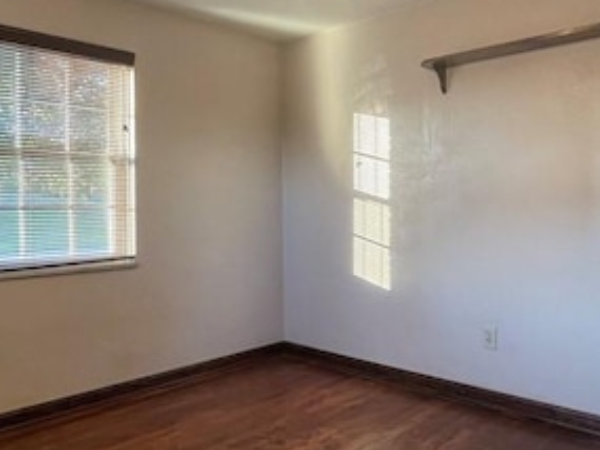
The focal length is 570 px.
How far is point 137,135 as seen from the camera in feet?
11.9

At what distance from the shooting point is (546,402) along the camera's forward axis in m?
3.07

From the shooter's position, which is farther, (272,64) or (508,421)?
(272,64)

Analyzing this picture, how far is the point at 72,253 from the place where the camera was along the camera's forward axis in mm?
3377

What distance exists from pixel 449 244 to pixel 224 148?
175cm

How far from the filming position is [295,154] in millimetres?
4419

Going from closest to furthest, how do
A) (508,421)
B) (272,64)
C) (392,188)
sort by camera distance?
(508,421), (392,188), (272,64)

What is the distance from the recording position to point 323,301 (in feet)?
14.0

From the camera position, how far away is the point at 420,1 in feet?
11.6

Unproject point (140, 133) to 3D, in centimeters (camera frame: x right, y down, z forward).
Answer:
(-102, -59, 364)

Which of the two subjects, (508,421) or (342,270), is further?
(342,270)

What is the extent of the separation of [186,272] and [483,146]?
2.12 m

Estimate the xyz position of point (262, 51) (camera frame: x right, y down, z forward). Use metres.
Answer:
(-0.29, -1.35, 4.35)

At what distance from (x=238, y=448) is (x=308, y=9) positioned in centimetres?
268

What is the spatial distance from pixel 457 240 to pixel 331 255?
1066 millimetres

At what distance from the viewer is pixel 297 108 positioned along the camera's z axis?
438cm

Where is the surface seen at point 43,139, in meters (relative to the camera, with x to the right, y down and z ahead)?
(-1.43, -0.49, 3.21)

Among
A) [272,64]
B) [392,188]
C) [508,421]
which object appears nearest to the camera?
[508,421]

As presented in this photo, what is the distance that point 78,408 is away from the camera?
3377 millimetres

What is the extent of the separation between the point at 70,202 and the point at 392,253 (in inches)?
80.0

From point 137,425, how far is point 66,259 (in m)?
1.02

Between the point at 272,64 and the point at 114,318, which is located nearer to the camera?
the point at 114,318

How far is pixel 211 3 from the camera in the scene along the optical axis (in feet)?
11.7
